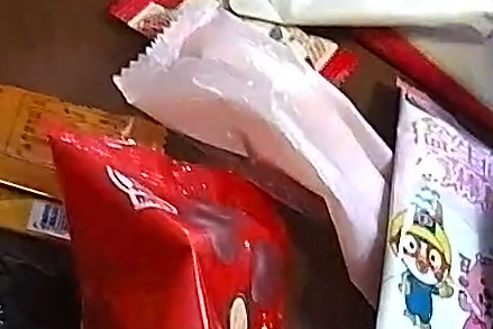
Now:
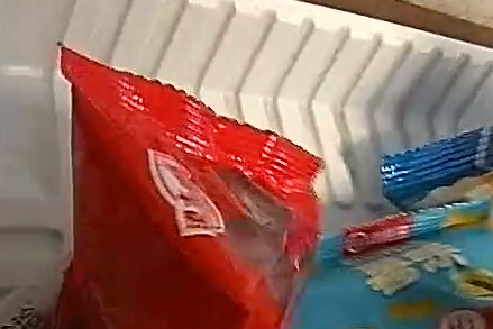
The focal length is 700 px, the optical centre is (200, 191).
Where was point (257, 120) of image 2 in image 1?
out of view
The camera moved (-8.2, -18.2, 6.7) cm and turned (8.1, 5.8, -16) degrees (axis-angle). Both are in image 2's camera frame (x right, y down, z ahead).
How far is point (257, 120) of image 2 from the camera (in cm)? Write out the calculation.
Same point in image 1: out of view, so can't triangulate
Depth ≈ 22.0 cm
